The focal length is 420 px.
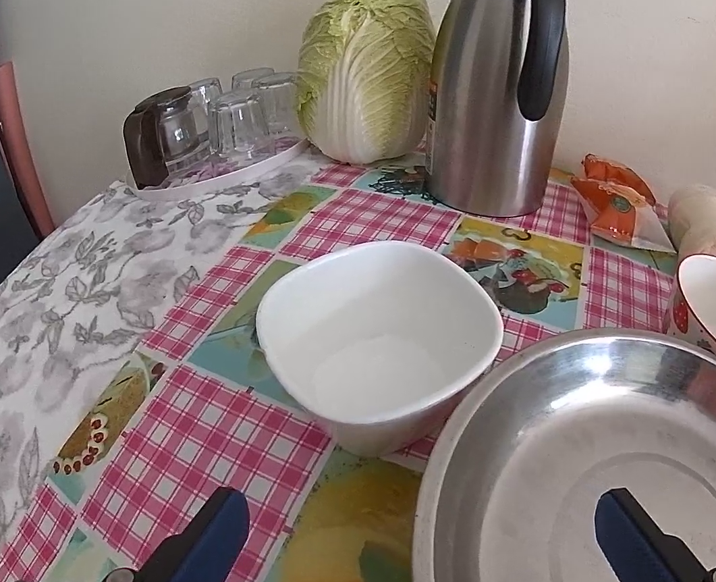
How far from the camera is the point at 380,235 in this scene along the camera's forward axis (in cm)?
35.2

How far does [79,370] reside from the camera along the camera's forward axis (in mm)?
271

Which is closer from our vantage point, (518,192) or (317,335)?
(317,335)

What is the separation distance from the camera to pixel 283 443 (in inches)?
8.48

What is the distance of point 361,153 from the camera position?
1.429 ft

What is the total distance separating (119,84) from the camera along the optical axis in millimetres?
724

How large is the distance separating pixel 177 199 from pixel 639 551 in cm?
50.9

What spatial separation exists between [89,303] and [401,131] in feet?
1.151

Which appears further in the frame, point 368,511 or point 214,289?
point 214,289

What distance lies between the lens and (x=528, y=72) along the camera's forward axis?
0.249m

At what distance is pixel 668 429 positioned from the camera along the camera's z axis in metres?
0.171

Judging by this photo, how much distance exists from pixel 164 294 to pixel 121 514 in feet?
0.603

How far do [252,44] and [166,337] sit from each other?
1.707 ft

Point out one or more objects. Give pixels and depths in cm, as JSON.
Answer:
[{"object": "steel basin", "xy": [623, 476], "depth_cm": 15.6}, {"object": "white square bowl", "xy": [380, 341], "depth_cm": 26.2}, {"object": "checked worktop", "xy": [205, 422], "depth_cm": 22.9}]

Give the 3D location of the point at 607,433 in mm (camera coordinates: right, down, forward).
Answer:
(127, 69, 176)

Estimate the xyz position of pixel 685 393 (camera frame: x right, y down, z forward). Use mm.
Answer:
(183, 49, 174)

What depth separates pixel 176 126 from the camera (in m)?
0.484

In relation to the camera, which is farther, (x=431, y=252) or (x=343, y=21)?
(x=343, y=21)
